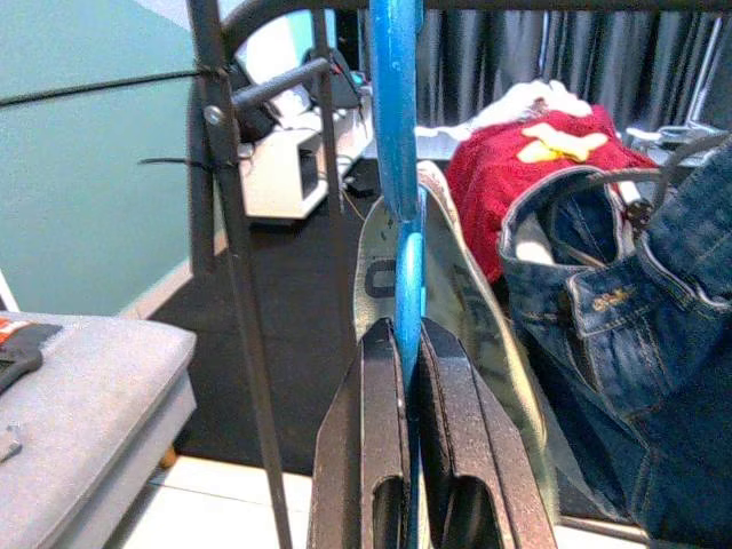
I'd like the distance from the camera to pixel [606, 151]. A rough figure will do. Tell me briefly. Roughly 50 inches from the viewpoint.
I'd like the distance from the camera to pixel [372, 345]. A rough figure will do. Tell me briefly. Roughly 3 inches from the viewpoint.
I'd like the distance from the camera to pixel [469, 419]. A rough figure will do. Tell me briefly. Roughly 3 inches from the viewpoint.
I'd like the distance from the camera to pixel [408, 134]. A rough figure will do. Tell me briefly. Roughly 3 inches from the viewpoint.
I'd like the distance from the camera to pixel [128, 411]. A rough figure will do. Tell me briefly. Roughly 29 inches from the viewpoint.
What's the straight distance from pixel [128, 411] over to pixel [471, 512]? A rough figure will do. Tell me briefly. approx 33 inches
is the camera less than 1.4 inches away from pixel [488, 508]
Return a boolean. False
